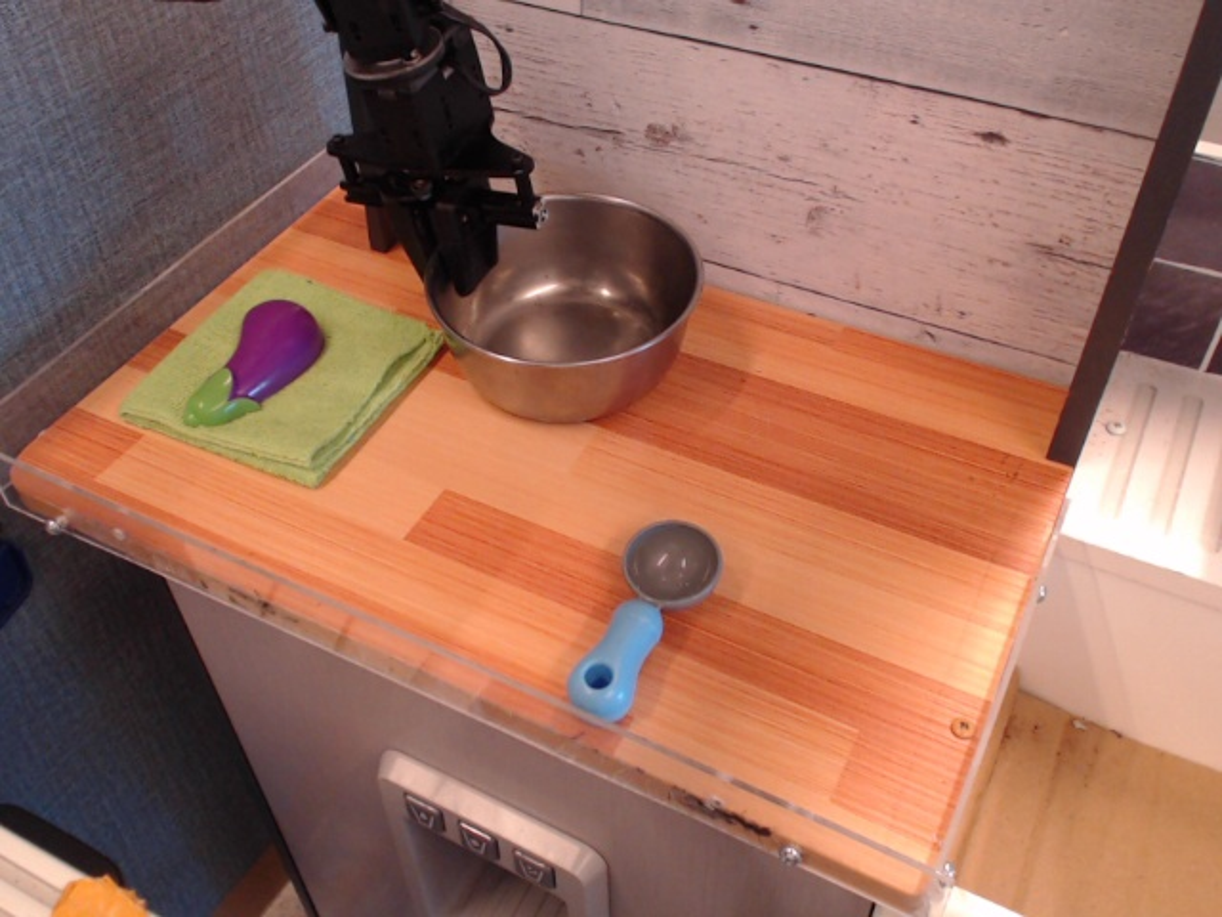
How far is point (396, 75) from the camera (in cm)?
43.7
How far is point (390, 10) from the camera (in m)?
0.43
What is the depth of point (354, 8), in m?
0.43
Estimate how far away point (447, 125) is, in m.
0.47
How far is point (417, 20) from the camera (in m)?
0.44
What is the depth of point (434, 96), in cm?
45.8
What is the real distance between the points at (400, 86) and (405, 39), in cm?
1.8
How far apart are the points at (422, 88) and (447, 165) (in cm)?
3.2
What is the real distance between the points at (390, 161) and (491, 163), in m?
0.04
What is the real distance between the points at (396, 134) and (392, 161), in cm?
1.5
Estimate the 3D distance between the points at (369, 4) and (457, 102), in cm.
5.6
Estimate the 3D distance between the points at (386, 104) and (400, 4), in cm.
4.2
